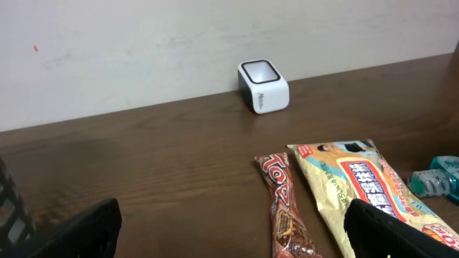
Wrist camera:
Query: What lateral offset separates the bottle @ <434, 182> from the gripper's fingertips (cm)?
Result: Best guess: 25.2cm to the right.
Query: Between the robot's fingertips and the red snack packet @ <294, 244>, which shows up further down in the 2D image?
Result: In the 2D image, the red snack packet @ <294, 244> appears further down.
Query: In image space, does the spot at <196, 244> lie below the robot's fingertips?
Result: Yes.
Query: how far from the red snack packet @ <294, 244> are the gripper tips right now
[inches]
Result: Estimated at 6.9in.
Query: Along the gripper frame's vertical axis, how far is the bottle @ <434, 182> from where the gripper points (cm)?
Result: Move 11.3cm down.
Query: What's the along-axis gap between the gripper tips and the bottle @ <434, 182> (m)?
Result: 0.158m ahead.
